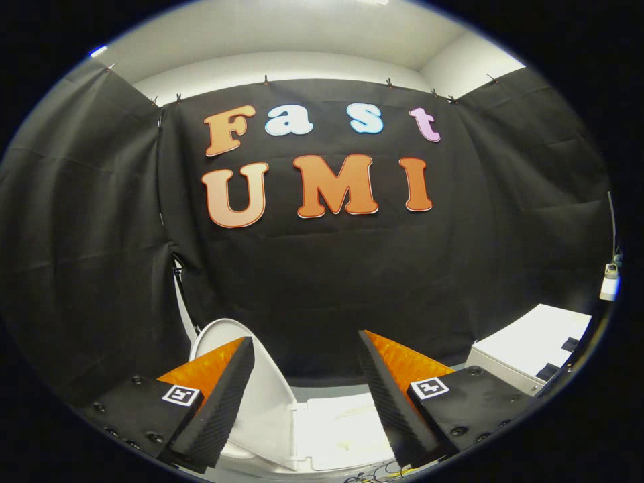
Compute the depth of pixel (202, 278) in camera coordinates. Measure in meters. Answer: I'd say 1.085m.
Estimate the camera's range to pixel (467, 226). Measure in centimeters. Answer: The depth is 114.4cm.
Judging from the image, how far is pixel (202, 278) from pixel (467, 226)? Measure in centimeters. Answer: ~160.9cm
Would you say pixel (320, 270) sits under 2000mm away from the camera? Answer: yep
